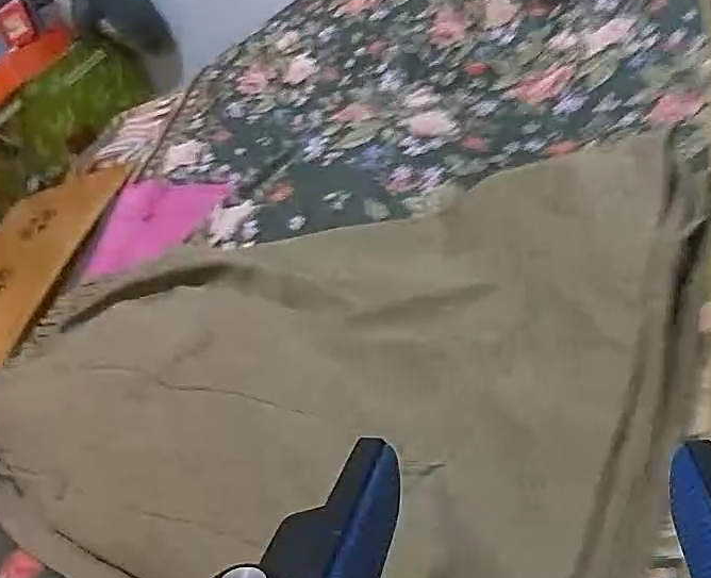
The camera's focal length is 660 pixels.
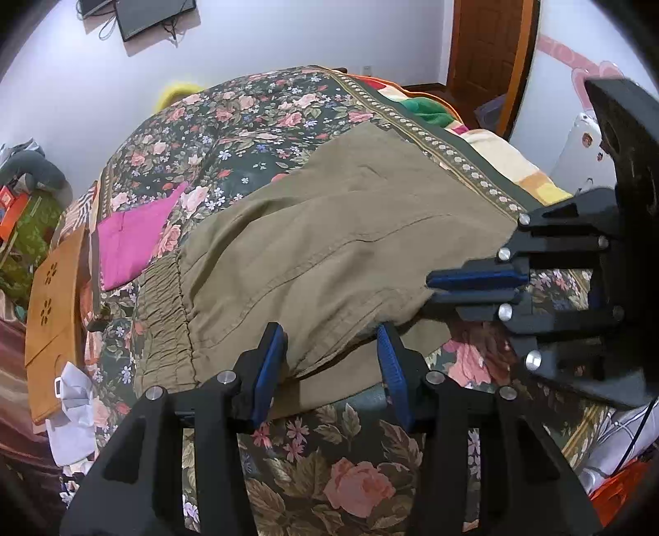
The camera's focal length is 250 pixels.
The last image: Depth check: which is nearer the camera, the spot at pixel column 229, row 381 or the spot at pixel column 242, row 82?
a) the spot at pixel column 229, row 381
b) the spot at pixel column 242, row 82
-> a)
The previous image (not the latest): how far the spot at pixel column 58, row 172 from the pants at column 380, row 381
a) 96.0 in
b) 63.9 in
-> b)
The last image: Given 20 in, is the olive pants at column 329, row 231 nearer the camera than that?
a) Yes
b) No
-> a)
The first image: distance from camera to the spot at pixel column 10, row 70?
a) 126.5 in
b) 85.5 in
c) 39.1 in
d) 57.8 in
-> d)
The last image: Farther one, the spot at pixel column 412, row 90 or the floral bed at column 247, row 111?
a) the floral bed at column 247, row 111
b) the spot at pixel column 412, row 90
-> b)
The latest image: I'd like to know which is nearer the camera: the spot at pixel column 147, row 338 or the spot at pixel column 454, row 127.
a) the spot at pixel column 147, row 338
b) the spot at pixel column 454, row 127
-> a)
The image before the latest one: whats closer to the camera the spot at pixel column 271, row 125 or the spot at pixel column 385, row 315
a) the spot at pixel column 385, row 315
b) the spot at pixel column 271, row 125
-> a)
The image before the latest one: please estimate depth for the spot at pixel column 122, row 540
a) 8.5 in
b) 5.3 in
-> a)
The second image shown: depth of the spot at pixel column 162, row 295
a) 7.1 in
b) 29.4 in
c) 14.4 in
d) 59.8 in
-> a)
